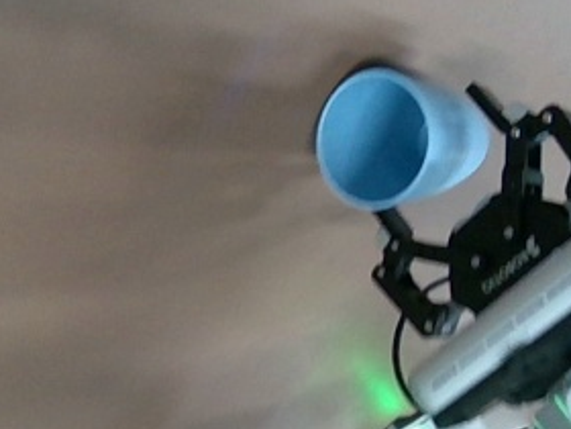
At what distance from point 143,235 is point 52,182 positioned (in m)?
0.088

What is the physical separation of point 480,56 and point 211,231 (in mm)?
218

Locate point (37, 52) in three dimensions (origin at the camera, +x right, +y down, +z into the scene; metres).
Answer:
(-0.107, -0.070, 0.342)

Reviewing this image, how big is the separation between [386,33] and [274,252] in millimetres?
180

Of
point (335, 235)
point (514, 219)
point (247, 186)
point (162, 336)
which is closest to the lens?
point (514, 219)

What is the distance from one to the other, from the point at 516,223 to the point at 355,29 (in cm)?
14.2

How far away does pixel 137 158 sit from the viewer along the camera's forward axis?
1.390 ft

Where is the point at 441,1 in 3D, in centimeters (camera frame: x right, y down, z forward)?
(9.1, -12.5, 48.6)

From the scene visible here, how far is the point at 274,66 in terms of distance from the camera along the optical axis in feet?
1.436

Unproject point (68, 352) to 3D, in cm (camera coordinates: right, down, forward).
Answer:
(-14.5, 9.2, 51.3)

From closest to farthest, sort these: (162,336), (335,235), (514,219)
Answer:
(514,219), (162,336), (335,235)

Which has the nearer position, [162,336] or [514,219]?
[514,219]

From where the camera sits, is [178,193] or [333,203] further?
[333,203]

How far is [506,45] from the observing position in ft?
1.848

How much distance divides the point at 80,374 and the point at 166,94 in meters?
0.234

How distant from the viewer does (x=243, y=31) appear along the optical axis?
407 millimetres

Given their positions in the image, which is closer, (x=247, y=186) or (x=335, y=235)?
(x=247, y=186)

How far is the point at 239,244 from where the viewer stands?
54.1 cm

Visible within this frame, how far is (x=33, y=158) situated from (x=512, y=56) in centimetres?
35.5

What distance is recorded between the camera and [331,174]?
484 millimetres

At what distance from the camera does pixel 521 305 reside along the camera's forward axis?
1.333 ft

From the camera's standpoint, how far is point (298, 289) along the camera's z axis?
2.095ft

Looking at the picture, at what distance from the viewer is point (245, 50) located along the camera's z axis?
41.7cm
